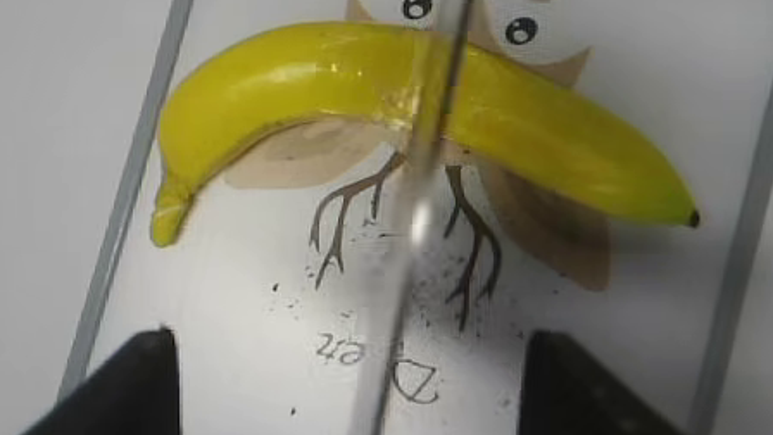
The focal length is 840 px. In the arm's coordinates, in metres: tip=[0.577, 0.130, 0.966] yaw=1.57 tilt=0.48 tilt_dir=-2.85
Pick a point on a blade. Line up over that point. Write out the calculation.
Blade: at (414, 214)
Where the gripper would land: (418, 312)
Error right in the picture ≈ -0.002 m
Error up in the picture ≈ 0.034 m
Picture right, in the arm's axes = (cos(yaw), sin(yaw)) = (cos(1.57), sin(1.57)) = (0.001, 1.000)
Picture up, in the arm's axes = (-sin(yaw), cos(yaw)) = (-1.000, 0.001)
Move = error right × picture right + error up × picture up = -0.002 × (0.001, 1.000) + 0.034 × (-1.000, 0.001) = (-0.034, -0.002) m
Goal = tip + move = (0.577, 0.130) + (-0.034, -0.002) = (0.543, 0.128) m
Length of the move = √((-0.034)² + (-0.002)²) = 0.034 m
Already lined up (within 0.02 m)? 0.034 ≥ 0.02, so no
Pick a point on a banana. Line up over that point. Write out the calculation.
Banana: at (294, 83)
Where the gripper would land: (418, 312)
Error right in the picture ≈ -0.039 m
Error up in the picture ≈ 0.076 m
Picture right, in the arm's axes = (cos(yaw), sin(yaw)) = (cos(1.57), sin(1.57)) = (0.001, 1.000)
Picture up, in the arm's axes = (-sin(yaw), cos(yaw)) = (-1.000, 0.001)
Move = error right × picture right + error up × picture up = -0.039 × (0.001, 1.000) + 0.076 × (-1.000, 0.001) = (-0.076, -0.039) m
Goal = tip + move = (0.577, 0.130) + (-0.076, -0.039) = (0.501, 0.091) m
Length of the move = √((-0.076)² + (-0.039)²) = 0.085 m
Already lined up (within 0.02 m)? 0.085 ≥ 0.02, so no
